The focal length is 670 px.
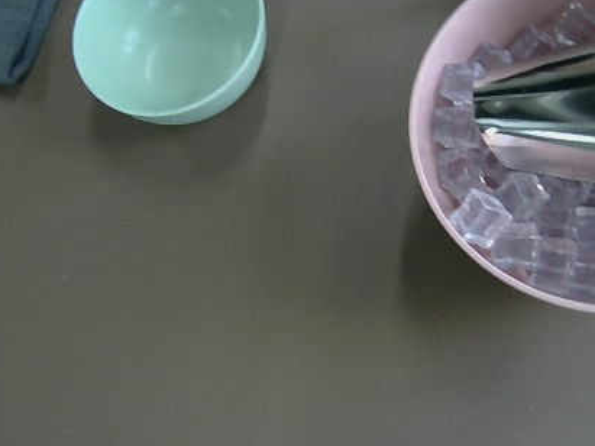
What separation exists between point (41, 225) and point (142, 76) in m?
0.130

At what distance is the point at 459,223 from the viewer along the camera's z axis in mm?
361

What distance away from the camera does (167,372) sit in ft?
1.467

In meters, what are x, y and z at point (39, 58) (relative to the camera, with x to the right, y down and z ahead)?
(-0.201, -0.129, 0.541)

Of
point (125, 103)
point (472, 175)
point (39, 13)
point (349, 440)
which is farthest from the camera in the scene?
point (39, 13)

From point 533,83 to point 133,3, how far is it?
297mm

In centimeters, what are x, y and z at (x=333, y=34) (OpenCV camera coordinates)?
(2.6, -13.7, 48.5)

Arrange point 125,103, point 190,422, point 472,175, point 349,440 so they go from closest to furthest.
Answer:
point 472,175 < point 349,440 < point 190,422 < point 125,103

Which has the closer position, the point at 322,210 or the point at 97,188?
the point at 322,210

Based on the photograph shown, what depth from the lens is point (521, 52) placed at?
15.81 inches

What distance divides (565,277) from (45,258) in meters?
0.351

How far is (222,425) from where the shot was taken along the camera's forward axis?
16.89 inches

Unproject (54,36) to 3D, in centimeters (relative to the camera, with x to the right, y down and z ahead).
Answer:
(-19.1, -14.7, 54.3)

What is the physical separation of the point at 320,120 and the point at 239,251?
10.7cm

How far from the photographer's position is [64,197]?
502 mm

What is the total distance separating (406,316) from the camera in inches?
16.53

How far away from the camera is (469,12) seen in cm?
38.0

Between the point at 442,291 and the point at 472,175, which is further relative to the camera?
the point at 442,291

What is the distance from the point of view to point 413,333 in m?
0.416

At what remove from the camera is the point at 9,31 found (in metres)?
0.542

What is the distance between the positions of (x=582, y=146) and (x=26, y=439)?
39.1cm

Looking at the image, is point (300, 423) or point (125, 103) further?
point (125, 103)

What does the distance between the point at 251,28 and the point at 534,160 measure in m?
0.228
